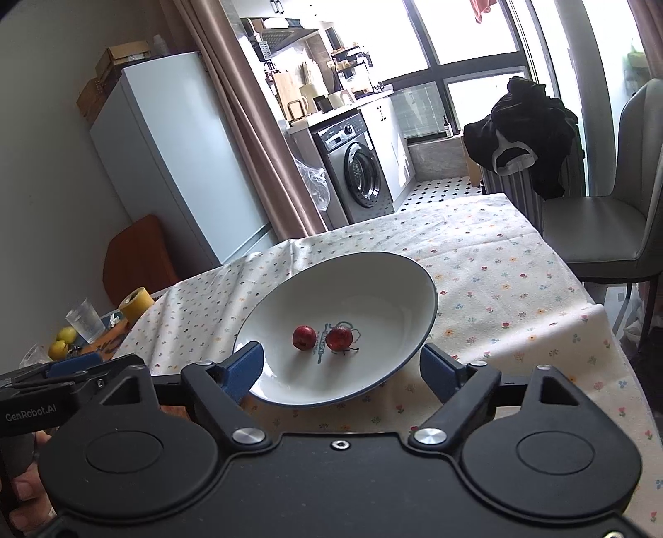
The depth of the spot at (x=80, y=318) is 0.57 metres.
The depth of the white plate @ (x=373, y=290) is 0.34 metres.
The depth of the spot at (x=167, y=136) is 0.89 metres.
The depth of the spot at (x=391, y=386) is 0.24 metres.
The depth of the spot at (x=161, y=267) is 1.05 metres.
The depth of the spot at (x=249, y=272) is 0.51 metres.
